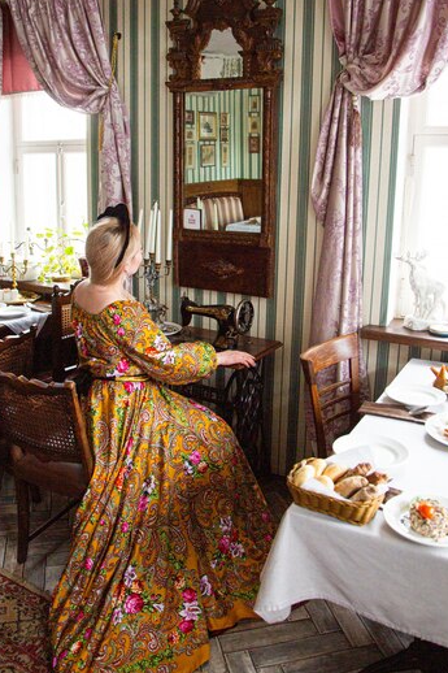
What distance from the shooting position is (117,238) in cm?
218

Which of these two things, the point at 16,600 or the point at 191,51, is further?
the point at 191,51

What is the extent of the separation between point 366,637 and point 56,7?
11.0 ft

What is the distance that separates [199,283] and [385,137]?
46.7 inches

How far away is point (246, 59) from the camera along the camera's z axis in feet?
9.76

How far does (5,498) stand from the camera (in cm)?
308

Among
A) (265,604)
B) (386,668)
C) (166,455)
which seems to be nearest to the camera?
(265,604)

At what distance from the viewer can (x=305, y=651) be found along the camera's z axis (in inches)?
85.0

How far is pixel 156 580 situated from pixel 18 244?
108 inches

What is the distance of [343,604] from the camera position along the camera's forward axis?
5.00ft

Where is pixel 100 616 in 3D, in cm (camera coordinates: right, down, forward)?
(-39, 88, 206)

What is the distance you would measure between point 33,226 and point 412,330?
8.78ft

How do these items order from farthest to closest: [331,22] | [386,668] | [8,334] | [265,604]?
[8,334] → [331,22] → [386,668] → [265,604]

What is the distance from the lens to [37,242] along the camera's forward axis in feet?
14.1

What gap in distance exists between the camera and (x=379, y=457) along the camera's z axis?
5.96ft

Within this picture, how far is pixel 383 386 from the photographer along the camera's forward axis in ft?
9.88

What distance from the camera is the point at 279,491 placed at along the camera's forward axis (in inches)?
126

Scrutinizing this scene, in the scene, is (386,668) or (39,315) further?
(39,315)

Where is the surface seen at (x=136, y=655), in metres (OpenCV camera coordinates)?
(-0.27, 0.98, 2.02)

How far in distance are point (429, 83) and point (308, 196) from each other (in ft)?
2.40

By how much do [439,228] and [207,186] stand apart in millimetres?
1138

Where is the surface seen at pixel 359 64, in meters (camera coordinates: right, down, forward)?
(0.56, -1.12, 2.63)

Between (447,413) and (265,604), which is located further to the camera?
(447,413)
